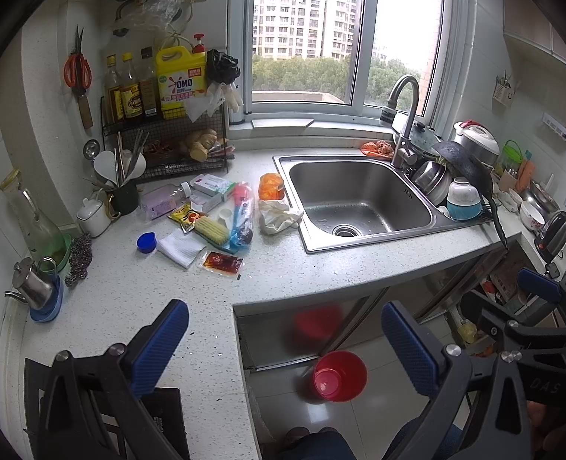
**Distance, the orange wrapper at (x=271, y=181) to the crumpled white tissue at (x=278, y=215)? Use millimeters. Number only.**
96

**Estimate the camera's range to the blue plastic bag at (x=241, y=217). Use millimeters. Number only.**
466

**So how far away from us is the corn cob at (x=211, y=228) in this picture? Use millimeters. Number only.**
430

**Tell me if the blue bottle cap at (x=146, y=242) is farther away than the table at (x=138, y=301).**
yes

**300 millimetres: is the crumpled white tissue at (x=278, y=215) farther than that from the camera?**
yes

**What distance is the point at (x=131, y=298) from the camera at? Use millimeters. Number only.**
328

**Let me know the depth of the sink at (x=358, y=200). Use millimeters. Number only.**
830

